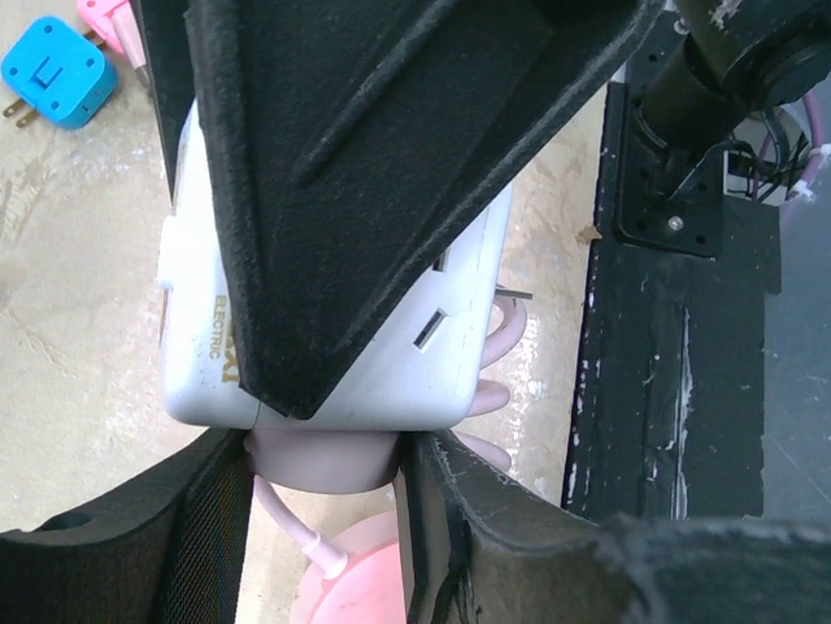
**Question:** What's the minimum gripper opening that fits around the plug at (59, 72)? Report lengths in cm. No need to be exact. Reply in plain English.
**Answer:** Width-wise, the plug at (59, 72) comes in at 7 cm.

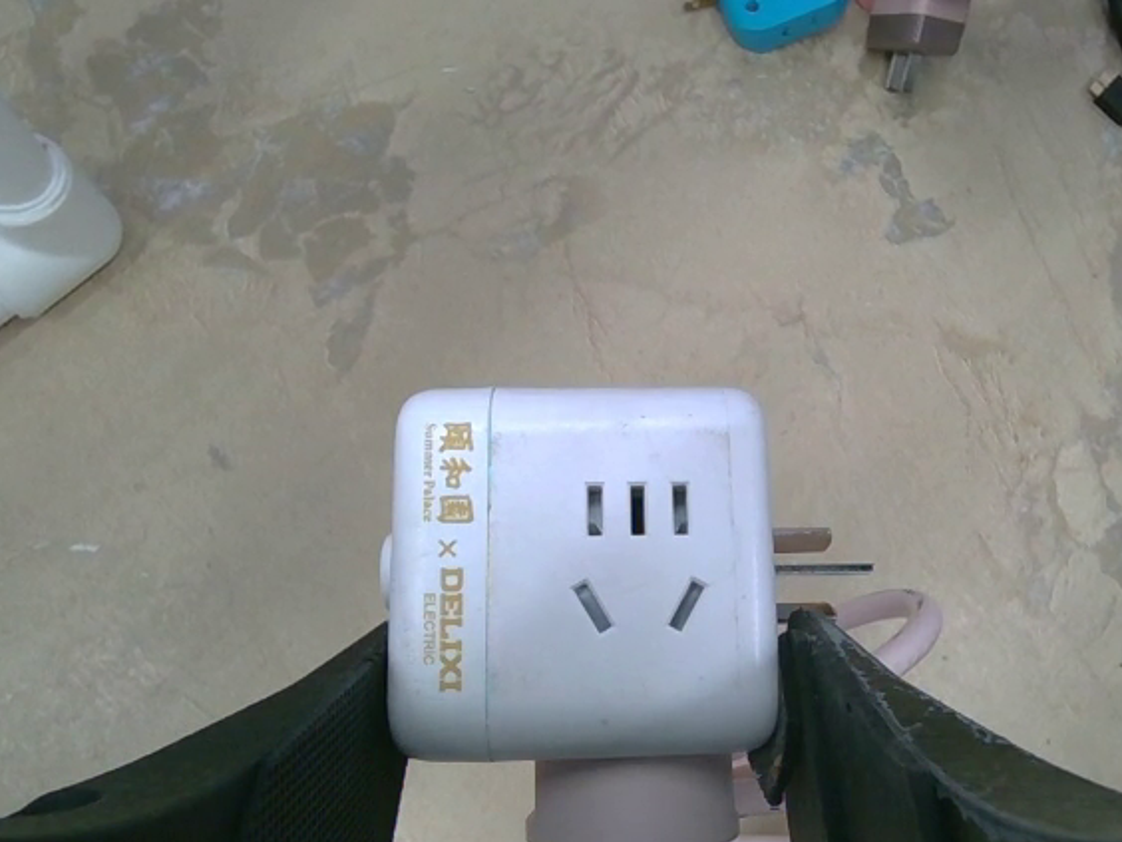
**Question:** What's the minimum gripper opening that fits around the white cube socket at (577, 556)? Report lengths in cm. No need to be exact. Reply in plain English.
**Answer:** Width-wise, the white cube socket at (577, 556) comes in at 6 cm.

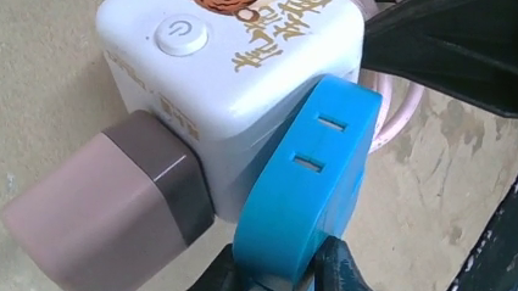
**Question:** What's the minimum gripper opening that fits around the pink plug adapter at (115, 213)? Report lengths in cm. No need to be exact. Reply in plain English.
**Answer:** Width-wise, the pink plug adapter at (115, 213) comes in at 4 cm.

